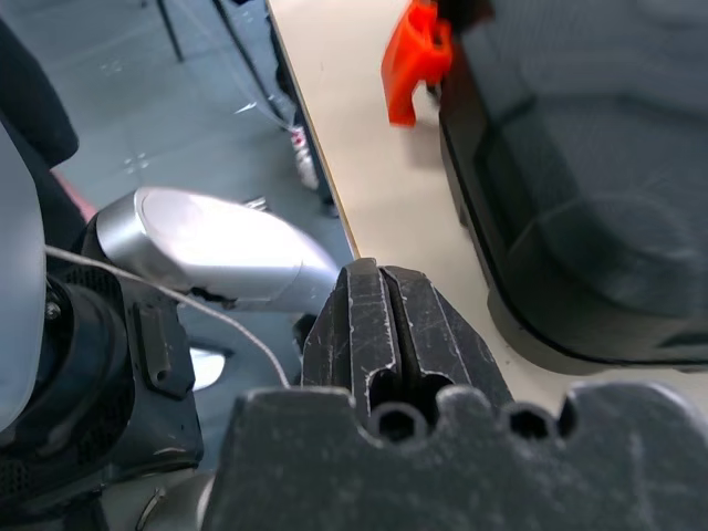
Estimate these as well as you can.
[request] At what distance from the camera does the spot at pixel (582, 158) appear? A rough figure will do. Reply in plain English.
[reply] Depth: 113 millimetres.
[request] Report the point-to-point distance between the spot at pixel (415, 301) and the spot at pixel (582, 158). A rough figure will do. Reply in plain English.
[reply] It comes to 69 millimetres.
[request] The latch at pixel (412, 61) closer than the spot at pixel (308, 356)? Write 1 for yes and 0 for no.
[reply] 0
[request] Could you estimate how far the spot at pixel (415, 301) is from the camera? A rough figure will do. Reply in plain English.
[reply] Estimated at 77 millimetres.
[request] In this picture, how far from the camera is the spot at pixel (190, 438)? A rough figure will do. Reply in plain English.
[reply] 275 millimetres from the camera.
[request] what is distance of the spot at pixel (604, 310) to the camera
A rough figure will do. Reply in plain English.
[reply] Roughly 110 millimetres from the viewpoint.
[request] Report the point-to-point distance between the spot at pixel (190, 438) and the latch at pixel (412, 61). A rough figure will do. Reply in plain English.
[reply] My estimate is 250 millimetres.
